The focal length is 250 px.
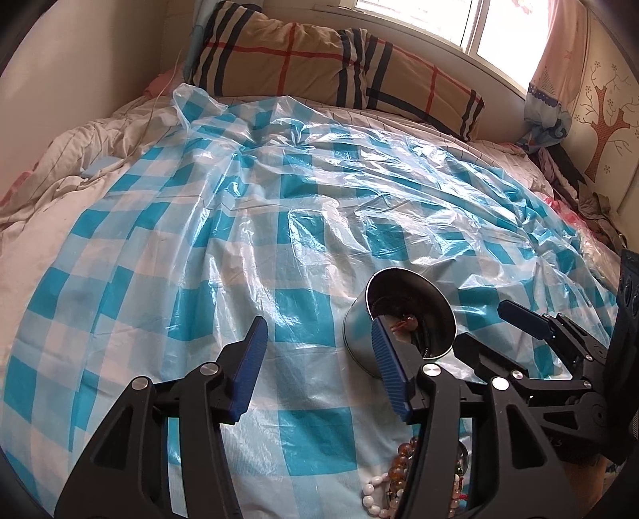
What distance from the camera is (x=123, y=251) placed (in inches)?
7.92

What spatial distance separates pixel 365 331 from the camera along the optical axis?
18.7cm

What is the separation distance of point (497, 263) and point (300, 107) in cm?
58.7

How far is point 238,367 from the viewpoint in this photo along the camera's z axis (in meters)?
0.08

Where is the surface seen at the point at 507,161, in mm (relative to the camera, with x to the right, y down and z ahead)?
(830, -430, 770)

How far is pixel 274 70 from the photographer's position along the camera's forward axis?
0.62 metres

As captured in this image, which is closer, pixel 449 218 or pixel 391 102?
pixel 449 218

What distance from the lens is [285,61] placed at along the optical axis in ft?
1.99

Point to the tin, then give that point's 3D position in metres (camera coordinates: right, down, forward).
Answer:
(358, 331), at (0.033, 0.059, 0.196)

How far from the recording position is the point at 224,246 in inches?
9.66

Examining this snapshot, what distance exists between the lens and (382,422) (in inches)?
6.39

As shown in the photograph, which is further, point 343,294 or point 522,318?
point 343,294

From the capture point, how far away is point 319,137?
0.55m

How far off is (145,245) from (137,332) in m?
0.10

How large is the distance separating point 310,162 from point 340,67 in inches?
20.60

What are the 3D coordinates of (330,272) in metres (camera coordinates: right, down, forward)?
(0.014, 0.013, 0.259)

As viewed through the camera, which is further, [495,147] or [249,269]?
[495,147]

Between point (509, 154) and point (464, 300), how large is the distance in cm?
109.6
